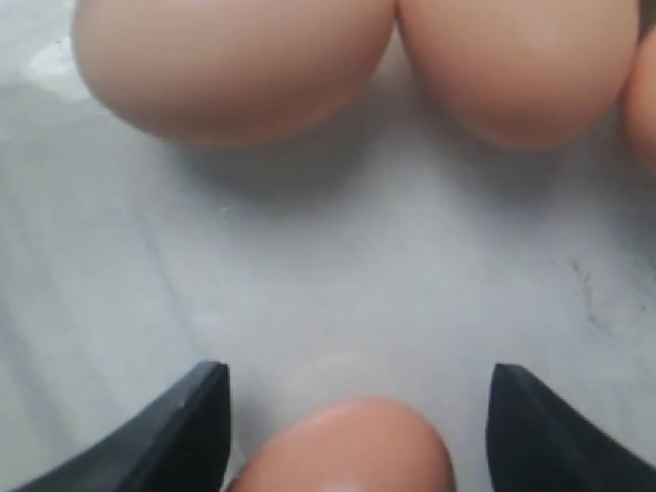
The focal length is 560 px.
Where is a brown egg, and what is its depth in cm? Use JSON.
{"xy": [359, 477], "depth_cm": 9.0}
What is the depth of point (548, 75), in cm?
9.9
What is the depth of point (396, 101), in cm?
13.8
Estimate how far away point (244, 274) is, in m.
0.137
